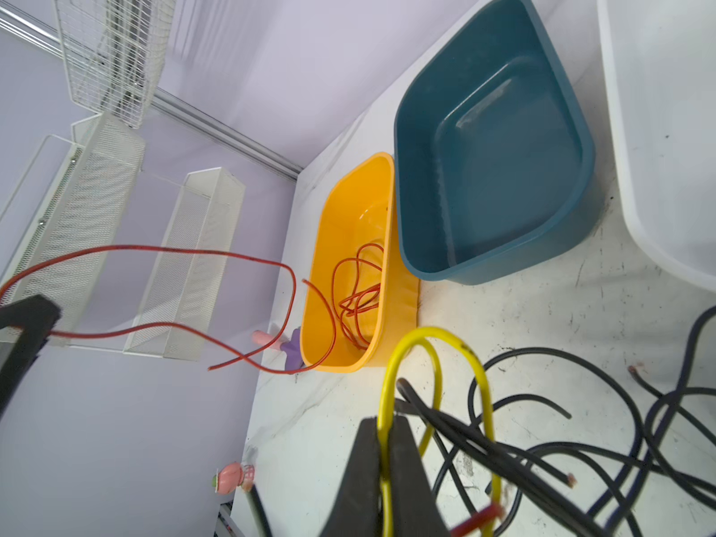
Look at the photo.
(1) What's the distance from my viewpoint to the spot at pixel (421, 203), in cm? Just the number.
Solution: 32.1
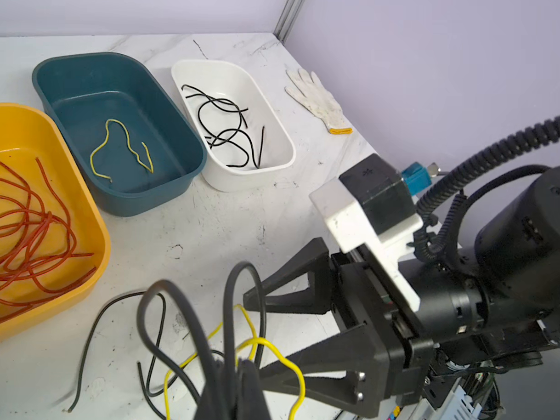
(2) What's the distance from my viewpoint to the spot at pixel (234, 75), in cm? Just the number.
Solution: 58.4
